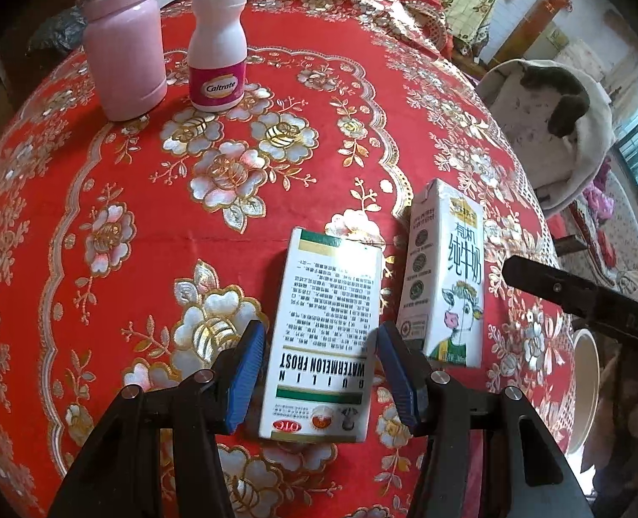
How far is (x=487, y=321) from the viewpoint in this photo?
17.4cm

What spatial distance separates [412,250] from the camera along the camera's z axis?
0.523ft

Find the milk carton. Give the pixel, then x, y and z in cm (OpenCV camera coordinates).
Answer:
[449,277], at (7.2, 1.0, 13.1)

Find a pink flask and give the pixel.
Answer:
[124,57]

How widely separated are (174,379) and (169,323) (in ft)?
0.101

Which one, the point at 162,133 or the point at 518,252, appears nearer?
the point at 162,133

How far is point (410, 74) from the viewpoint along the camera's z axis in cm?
30.7

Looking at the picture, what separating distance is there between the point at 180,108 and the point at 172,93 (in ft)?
0.109

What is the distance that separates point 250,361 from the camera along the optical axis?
0.093 meters

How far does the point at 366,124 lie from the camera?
22.0 cm

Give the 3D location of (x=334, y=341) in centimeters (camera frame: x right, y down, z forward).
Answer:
(0.7, 3.7, 11.3)

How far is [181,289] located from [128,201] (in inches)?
3.07

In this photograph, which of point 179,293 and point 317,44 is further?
point 317,44

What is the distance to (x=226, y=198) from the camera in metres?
0.157

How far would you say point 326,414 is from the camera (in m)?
0.100

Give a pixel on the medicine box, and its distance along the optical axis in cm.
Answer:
[325,340], 11.2 cm

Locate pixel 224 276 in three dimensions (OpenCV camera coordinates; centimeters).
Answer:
(-5.3, 1.0, 14.0)

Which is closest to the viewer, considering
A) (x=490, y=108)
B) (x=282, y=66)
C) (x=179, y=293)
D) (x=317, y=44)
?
(x=179, y=293)

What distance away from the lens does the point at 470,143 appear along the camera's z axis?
0.876 feet

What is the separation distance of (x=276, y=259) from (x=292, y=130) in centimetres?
11.4

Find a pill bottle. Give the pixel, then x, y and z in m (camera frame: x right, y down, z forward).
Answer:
(218,53), at (-0.073, -0.149, 0.134)
